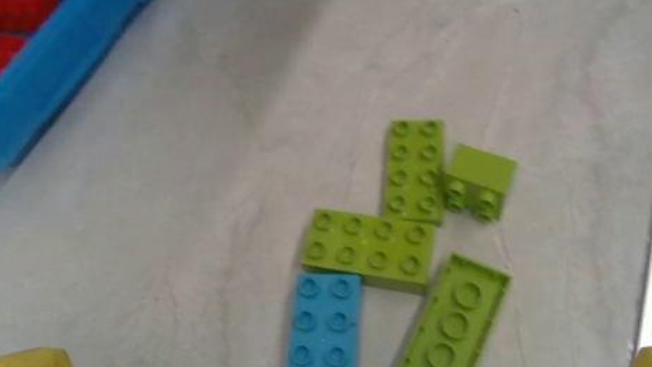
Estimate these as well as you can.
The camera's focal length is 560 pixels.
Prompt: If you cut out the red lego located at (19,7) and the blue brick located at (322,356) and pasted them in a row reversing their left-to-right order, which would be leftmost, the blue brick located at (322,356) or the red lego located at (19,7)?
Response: the blue brick

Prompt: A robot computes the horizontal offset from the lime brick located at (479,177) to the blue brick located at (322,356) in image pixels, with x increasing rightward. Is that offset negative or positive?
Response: negative

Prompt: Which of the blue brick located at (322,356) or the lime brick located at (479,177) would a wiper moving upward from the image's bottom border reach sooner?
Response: the blue brick

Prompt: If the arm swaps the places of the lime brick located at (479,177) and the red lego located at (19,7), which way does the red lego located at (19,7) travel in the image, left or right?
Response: right

